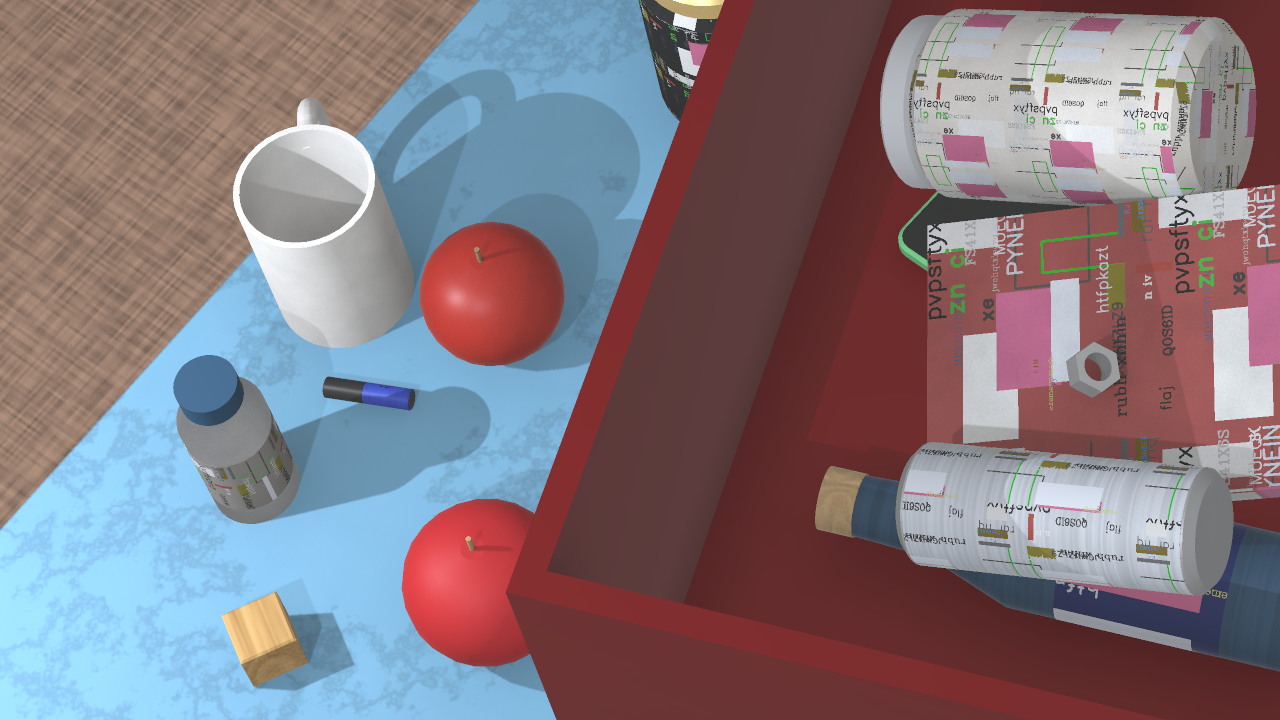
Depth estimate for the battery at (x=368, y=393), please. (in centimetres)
178
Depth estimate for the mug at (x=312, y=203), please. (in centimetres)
181
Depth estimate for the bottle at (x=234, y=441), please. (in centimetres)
170
